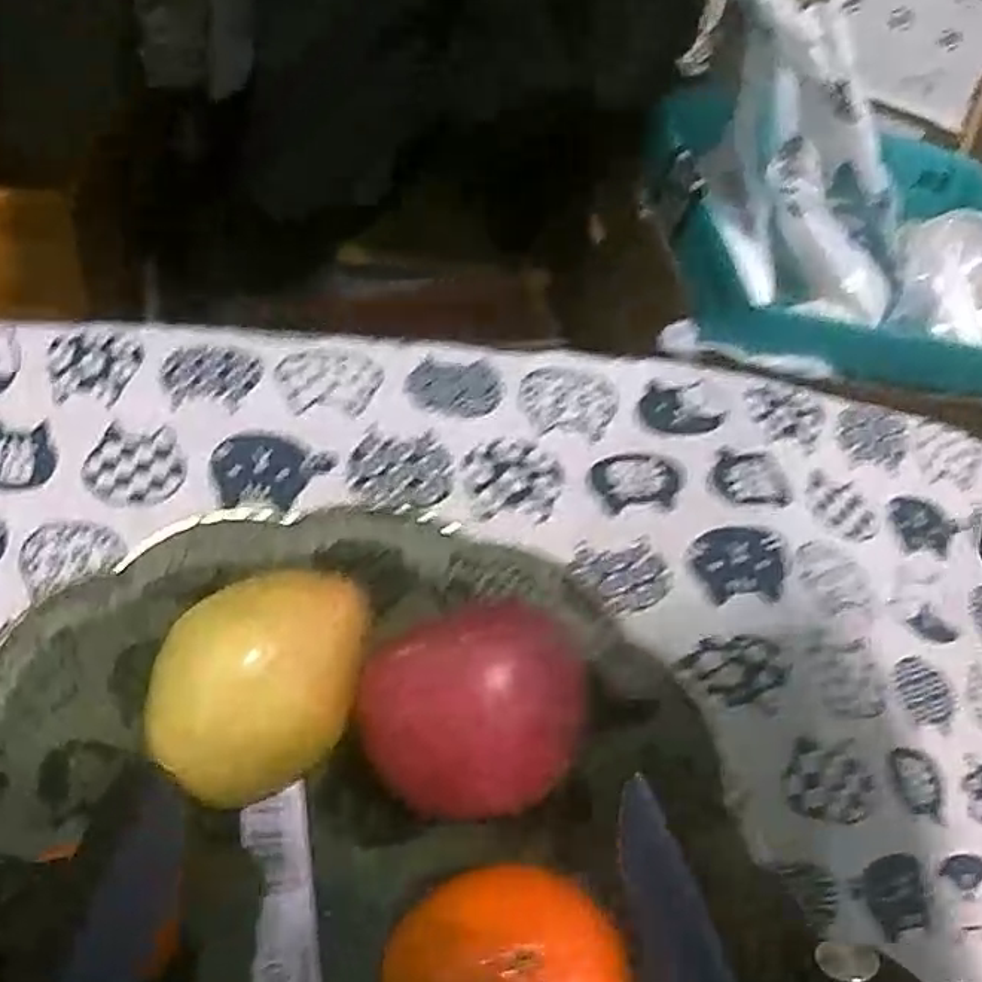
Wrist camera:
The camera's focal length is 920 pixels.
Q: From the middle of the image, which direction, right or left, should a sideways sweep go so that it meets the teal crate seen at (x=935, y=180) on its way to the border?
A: right
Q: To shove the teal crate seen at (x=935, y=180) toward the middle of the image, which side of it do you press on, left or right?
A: right
